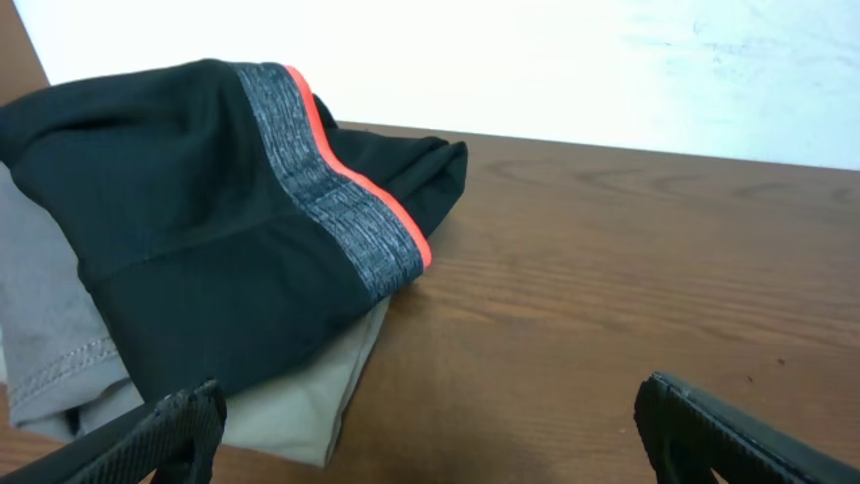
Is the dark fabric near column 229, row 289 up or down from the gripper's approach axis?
You'd move down.
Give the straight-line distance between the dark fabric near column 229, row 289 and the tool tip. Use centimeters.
About 13.2 centimetres straight-line.
